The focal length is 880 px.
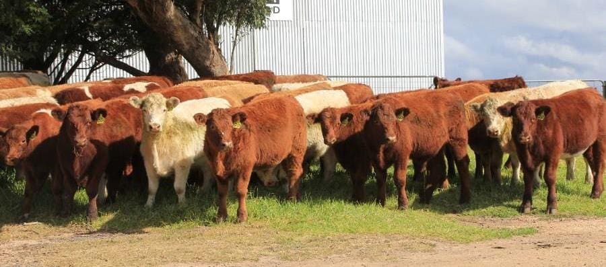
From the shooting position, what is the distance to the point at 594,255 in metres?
9.22

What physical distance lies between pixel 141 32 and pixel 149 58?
0.81 meters

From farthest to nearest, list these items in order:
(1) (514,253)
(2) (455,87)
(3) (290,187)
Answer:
(2) (455,87) > (3) (290,187) > (1) (514,253)

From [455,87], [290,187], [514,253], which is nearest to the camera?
[514,253]

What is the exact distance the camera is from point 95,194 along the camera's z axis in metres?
12.6

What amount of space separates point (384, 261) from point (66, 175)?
220 inches

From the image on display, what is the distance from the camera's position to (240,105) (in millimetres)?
14656

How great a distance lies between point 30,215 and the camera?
13.1m

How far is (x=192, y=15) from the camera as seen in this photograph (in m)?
21.3

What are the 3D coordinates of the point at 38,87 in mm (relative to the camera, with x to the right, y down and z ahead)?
(-5360, -926, 17797)

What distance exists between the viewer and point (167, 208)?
12.5 metres

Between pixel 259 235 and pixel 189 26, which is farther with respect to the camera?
pixel 189 26

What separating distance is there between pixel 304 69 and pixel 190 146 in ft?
71.2

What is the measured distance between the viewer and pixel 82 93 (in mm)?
17375

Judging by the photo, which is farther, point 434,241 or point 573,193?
point 573,193

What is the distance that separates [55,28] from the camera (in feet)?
74.5

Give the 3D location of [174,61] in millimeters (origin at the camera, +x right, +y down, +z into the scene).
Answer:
(-3511, -1972, 24078)

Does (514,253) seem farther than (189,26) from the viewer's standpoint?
No

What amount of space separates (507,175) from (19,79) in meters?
11.4

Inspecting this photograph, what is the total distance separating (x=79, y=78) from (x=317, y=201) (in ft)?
69.2

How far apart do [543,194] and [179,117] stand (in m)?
5.90

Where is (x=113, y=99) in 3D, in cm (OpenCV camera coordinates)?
(-315, -57, 1463)

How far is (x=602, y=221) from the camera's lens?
12.1 metres
